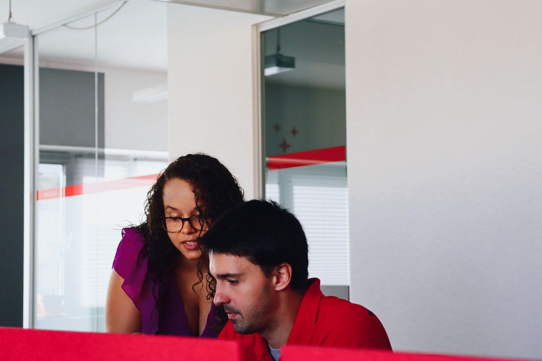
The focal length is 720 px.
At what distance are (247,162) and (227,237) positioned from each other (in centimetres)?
218

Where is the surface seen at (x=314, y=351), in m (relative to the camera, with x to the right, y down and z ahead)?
(0.05, 0.21, 0.89)

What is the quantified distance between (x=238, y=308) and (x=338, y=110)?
1945 millimetres

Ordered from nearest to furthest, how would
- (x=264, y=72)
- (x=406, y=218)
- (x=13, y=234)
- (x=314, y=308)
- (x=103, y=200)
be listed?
1. (x=314, y=308)
2. (x=406, y=218)
3. (x=264, y=72)
4. (x=103, y=200)
5. (x=13, y=234)

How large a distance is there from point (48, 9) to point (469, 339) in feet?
11.9

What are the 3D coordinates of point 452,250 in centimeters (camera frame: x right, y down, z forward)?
(74, 29, 296)

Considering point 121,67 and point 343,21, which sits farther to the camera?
point 121,67

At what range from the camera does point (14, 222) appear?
613 centimetres

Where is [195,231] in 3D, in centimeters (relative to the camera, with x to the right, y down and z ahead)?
(-22, 15, 212)

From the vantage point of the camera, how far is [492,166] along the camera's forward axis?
2.84 m

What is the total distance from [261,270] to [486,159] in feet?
4.73

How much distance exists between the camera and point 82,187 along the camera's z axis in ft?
16.2

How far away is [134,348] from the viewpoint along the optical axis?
3.49 feet

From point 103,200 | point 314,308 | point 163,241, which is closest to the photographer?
point 314,308

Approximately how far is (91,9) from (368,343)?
3.91 metres

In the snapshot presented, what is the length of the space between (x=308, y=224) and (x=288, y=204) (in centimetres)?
19

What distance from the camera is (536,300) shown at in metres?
2.70

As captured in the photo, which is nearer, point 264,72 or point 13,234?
point 264,72

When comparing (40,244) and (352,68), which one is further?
(40,244)

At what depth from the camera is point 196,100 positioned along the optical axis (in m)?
4.23

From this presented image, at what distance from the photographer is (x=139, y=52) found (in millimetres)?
4663

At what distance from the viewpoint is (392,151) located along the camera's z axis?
10.5 feet

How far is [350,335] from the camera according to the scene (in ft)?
5.23
